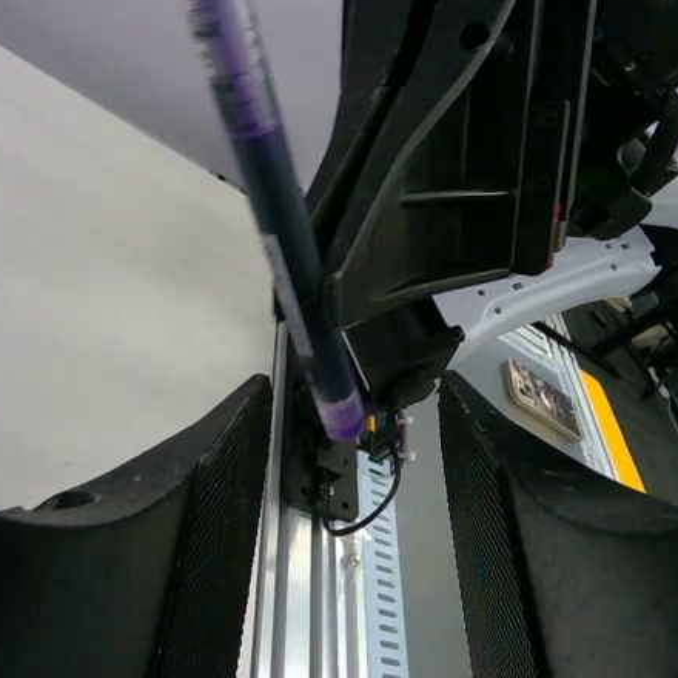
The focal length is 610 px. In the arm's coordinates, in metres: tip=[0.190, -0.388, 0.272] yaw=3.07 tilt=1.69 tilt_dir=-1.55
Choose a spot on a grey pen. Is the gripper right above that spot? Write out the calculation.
Grey pen: at (219, 8)
Going straight down, the gripper lands at: (17, 671)
Error right in the image ≈ -0.068 m (measured parallel to the ground, though from here the point appears right of the landing spot)
Error up in the image ≈ -0.010 m (measured parallel to the ground, though from here the point appears above the landing spot)
Image right, in the arm's axes = (cos(yaw), sin(yaw)) = (cos(3.07), sin(3.07)) = (-0.997, 0.072)
Image up, in the arm's axes = (-sin(yaw), cos(yaw)) = (-0.072, -0.997)
Move = error right × image right + error up × image up = -0.068 × (-0.997, 0.072) + (-0.010) × (-0.072, -0.997) = (0.069, 0.005) m
Goal = tip + move = (0.190, -0.388) + (0.069, 0.005) = (0.259, -0.383) m
Distance to move = √(0.069² + 0.005²) = 0.069 m
Lined up (within 0.02 m)? 0.069 ≥ 0.02, so no
